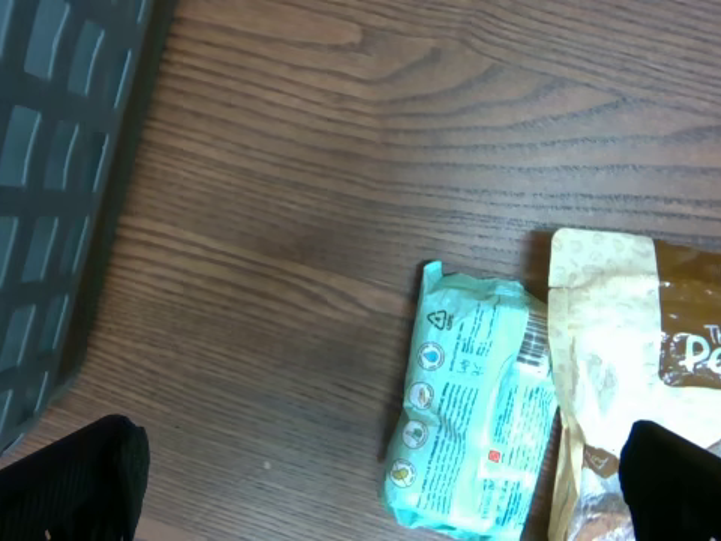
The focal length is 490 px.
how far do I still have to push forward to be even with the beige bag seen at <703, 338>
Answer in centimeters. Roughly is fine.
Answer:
10 cm
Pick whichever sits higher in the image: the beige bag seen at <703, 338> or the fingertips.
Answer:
The beige bag seen at <703, 338>
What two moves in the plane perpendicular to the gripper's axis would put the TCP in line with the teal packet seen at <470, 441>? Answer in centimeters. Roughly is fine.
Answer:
Right 4 cm and down 10 cm
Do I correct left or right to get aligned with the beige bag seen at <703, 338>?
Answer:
Right
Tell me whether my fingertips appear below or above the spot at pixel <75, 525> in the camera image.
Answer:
Above
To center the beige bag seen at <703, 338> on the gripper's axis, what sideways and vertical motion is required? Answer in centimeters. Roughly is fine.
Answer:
Right 13 cm and down 4 cm
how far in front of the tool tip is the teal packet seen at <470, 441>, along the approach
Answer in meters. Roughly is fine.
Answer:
0.10 m
